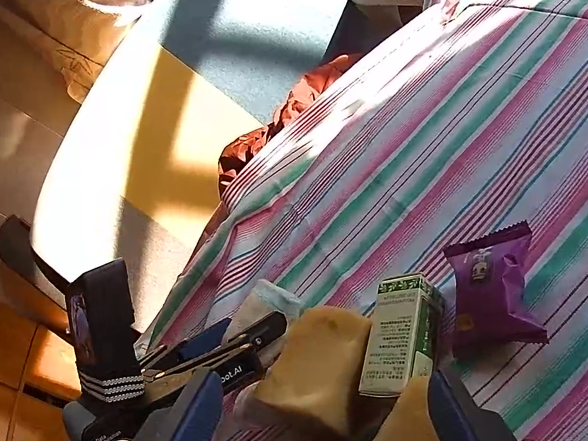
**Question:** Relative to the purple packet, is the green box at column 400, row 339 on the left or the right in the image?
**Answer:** left

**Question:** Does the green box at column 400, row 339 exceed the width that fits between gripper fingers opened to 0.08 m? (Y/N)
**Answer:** N

